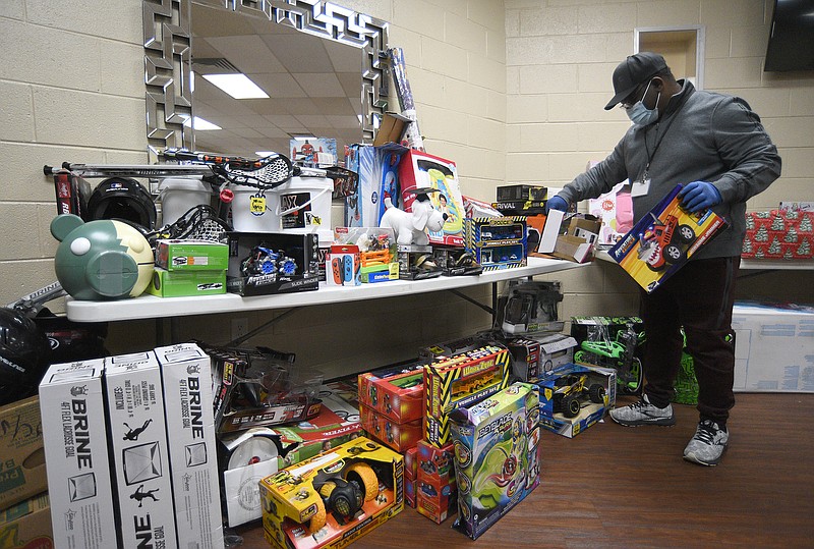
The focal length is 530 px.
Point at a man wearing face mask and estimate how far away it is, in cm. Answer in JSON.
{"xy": [708, 278], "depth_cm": 210.4}
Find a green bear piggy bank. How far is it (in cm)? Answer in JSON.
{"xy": [101, 258], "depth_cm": 144.2}
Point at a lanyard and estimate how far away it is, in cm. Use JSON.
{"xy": [662, 134], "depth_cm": 222.0}
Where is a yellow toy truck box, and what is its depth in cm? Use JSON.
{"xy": [664, 240], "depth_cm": 207.9}
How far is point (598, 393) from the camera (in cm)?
249.5
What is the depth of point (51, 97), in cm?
190.4
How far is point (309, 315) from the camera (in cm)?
260.6
